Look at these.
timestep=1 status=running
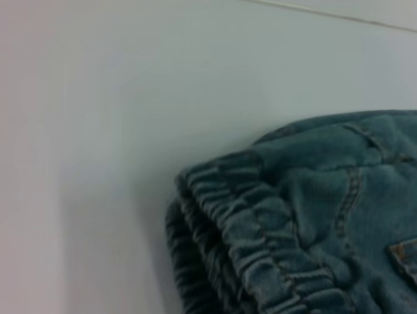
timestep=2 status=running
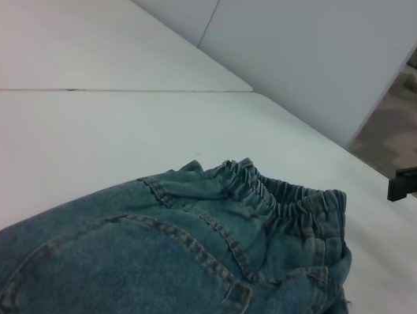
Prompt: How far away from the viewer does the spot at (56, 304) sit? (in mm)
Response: Depth: 278 mm.

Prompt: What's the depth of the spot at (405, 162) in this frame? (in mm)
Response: About 3607 mm.

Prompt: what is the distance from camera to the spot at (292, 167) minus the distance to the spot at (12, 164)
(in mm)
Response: That's about 277 mm.

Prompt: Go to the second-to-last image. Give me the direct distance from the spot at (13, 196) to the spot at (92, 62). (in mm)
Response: About 95 mm.

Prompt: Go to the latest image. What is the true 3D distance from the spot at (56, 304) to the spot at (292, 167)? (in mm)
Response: About 444 mm.

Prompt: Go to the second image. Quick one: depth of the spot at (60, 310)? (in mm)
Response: It's roughly 277 mm from the lens.

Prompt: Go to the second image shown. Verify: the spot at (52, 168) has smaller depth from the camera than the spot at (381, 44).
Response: yes

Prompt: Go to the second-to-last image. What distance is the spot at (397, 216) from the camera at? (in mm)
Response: 292 mm or so.

